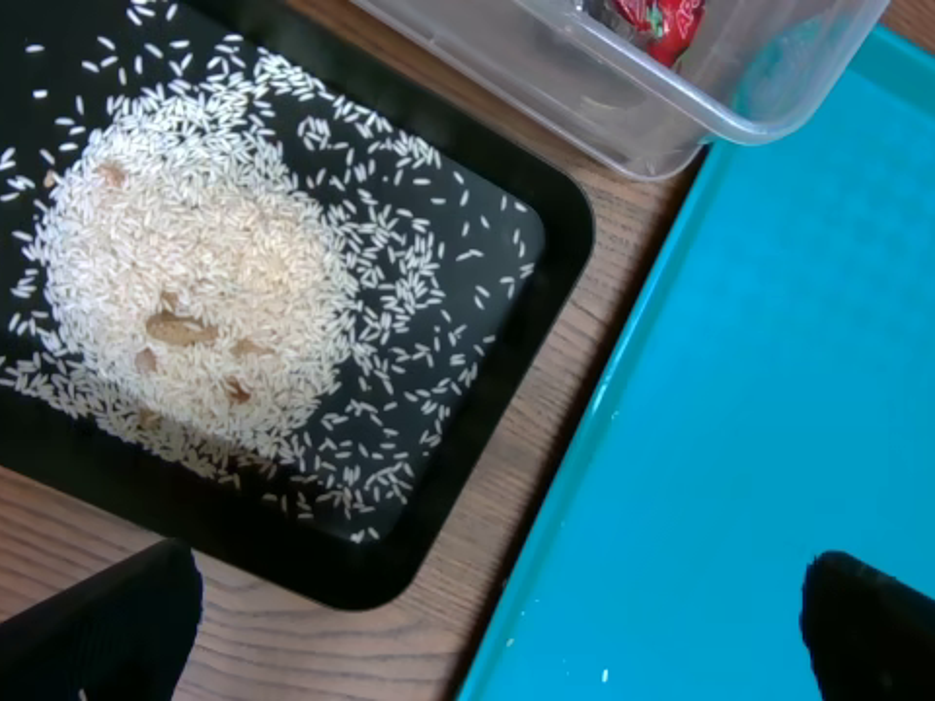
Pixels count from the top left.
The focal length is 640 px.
Query: If the photo were mistakenly rotated 180 degrees and then flipped top-to-bottom, which side of centre would the rice located at (191, 293) be on, left or right?
Result: right
Query: Which side edge of the image, right or left, would the rice located at (191, 293) reach first if pushed sideways along the shortest route out?
Result: left
